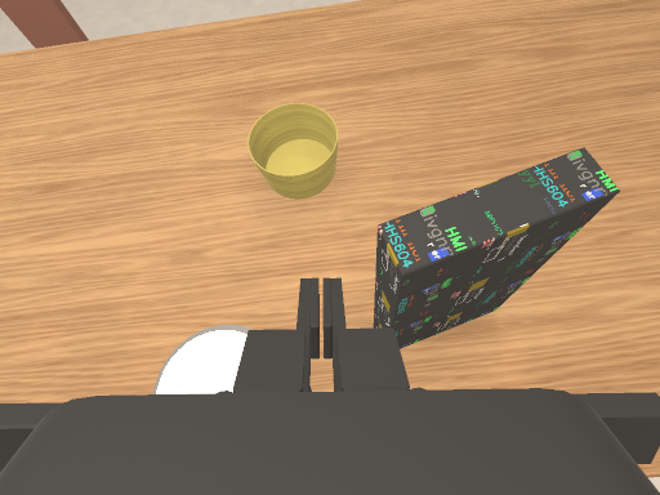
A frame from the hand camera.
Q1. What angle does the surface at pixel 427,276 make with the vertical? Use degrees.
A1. around 0 degrees

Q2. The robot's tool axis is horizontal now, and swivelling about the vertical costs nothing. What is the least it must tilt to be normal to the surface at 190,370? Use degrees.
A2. around 90 degrees

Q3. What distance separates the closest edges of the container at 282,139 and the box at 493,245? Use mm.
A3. around 130 mm

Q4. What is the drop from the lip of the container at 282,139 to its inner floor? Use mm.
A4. around 43 mm

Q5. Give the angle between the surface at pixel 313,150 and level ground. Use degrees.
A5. around 0 degrees

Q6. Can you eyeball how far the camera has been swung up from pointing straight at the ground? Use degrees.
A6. around 25 degrees

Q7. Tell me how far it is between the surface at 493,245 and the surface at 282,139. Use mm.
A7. around 285 mm

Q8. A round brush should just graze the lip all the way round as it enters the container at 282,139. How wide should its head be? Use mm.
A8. around 78 mm

